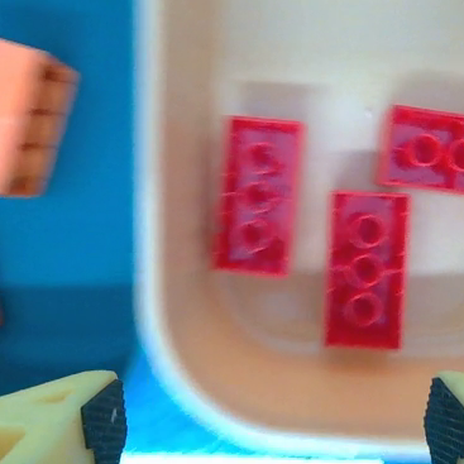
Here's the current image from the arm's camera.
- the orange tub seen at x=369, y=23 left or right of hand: right
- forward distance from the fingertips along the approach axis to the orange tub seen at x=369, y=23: 16.3 cm
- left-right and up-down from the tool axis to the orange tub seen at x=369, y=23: right by 4.2 cm, up by 5.1 cm
